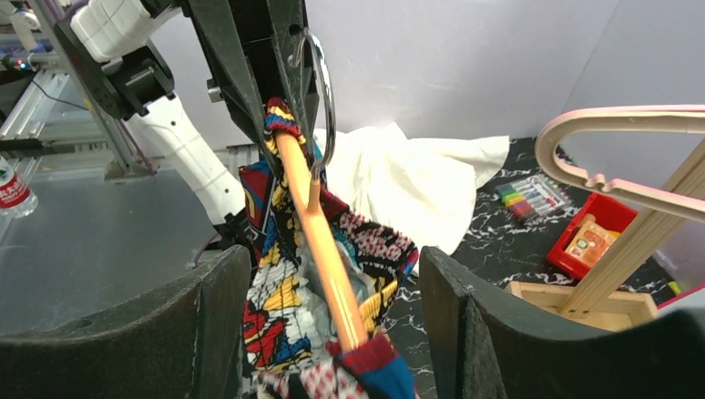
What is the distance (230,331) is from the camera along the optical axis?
4.83 inches

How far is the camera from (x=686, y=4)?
2.246 ft

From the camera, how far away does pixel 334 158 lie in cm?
86.3

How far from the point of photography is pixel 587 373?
0.05m

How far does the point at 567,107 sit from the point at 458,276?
3.428 ft

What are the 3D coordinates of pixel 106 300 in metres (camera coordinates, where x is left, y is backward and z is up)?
(0.418, -0.661, -0.171)

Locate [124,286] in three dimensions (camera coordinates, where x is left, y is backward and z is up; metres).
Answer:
(0.397, -0.680, -0.151)

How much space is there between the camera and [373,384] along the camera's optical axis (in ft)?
0.46

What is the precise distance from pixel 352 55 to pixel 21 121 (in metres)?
0.79

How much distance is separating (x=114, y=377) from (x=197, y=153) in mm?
549

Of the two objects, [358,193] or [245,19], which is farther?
[358,193]

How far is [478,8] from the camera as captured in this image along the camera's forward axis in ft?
2.52

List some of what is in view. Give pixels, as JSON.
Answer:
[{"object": "hanger", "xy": [318, 227]}]

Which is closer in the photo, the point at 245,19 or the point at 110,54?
the point at 245,19

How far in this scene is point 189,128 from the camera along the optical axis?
1.854 feet

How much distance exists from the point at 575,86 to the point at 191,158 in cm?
88.3

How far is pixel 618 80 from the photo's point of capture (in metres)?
0.83

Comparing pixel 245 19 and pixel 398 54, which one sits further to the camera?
pixel 398 54
